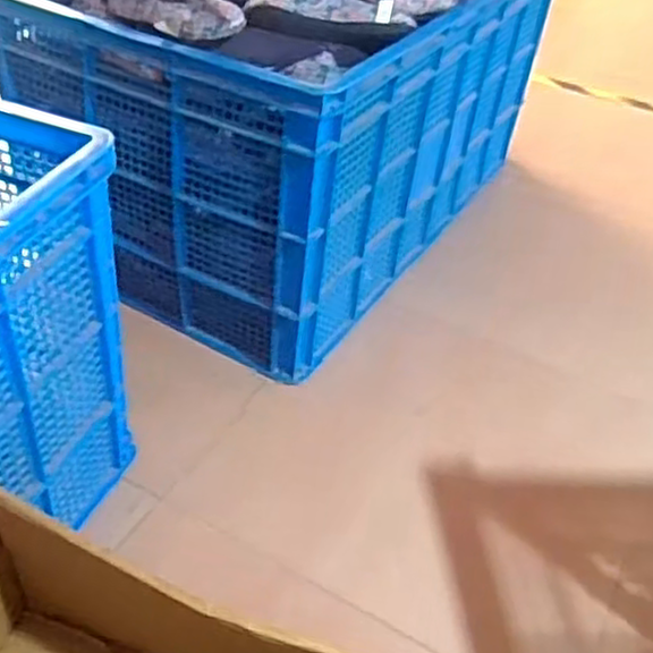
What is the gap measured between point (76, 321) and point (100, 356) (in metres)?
0.09

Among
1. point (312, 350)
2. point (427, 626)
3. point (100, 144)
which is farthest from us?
point (312, 350)

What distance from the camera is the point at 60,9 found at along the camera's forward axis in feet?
3.95

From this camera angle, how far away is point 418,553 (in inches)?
44.84

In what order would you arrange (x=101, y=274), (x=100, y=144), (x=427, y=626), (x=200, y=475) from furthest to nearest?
(x=200, y=475) → (x=427, y=626) → (x=101, y=274) → (x=100, y=144)

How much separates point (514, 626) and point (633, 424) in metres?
0.45

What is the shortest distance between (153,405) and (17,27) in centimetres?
64.6

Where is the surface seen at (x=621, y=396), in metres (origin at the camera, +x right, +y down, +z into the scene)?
(0.487, 0.116, 1.397)

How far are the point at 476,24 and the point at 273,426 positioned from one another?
74.7 cm

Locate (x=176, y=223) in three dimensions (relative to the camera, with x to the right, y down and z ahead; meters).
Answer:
(-0.239, -0.163, 1.271)

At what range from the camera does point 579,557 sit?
1.15 meters

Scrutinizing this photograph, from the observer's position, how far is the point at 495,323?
1461 millimetres

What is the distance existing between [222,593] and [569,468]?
568mm

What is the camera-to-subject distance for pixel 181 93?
45.03 inches

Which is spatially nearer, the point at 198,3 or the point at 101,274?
the point at 101,274

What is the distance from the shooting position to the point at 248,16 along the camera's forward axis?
1.15 m

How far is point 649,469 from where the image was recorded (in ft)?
4.34

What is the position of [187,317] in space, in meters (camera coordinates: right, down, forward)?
(-0.241, -0.015, 1.391)

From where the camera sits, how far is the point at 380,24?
1179 mm

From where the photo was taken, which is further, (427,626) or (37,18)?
(37,18)

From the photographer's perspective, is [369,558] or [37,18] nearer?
[369,558]

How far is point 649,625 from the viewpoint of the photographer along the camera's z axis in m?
1.08

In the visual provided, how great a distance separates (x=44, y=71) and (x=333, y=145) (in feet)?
1.74
